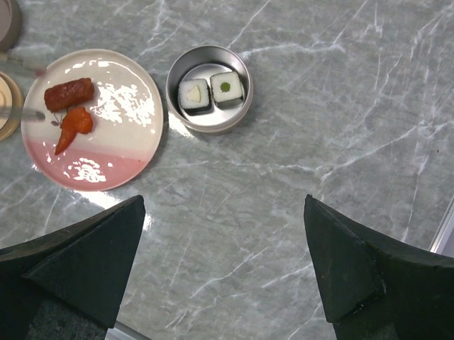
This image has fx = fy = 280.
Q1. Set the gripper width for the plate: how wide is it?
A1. 17.7 centimeters

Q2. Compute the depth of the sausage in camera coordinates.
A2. 39.1 centimeters

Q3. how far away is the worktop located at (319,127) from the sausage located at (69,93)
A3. 36.3 centimeters

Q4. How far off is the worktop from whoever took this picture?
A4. 41.1 centimeters

